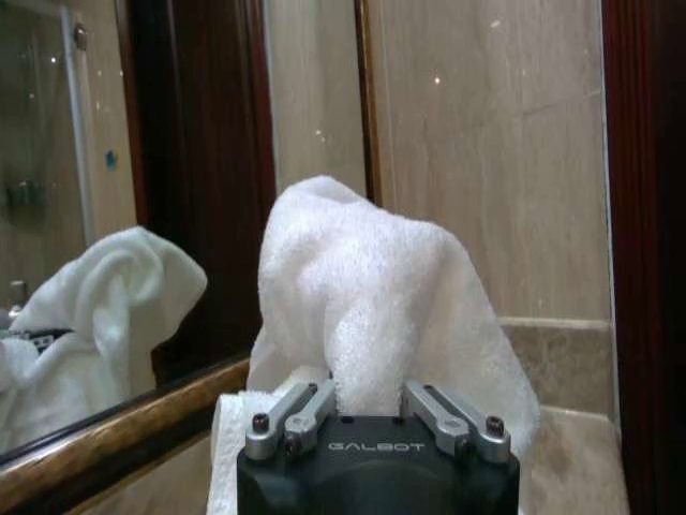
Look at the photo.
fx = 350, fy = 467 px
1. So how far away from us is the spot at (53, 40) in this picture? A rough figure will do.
166 centimetres
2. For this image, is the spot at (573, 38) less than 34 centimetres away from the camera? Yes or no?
No
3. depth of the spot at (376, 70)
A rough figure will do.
80 centimetres
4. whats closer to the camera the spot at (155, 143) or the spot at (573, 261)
The spot at (573, 261)
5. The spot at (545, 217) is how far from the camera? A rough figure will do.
64 centimetres
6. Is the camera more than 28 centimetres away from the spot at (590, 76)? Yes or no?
Yes
